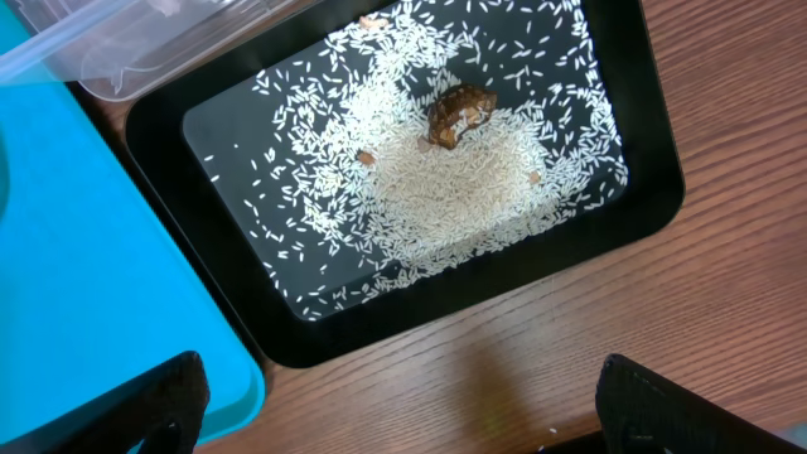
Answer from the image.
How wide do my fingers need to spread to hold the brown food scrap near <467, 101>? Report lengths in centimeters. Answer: 2.5 centimeters.
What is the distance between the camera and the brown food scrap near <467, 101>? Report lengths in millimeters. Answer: 229 millimeters.
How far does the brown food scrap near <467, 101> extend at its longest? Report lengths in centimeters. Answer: 4.1 centimeters.
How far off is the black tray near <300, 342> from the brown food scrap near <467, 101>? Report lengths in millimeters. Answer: 194 millimeters.
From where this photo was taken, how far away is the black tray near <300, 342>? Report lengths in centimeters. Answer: 28.7 centimeters.
